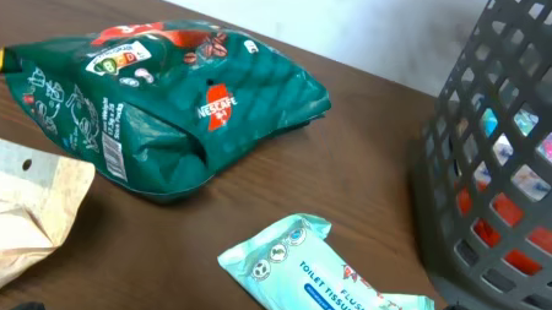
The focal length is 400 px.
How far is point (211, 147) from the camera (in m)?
0.31
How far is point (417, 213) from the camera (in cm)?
37.2
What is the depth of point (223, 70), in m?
0.32
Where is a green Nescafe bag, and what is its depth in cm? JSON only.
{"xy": [157, 97], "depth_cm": 27.5}
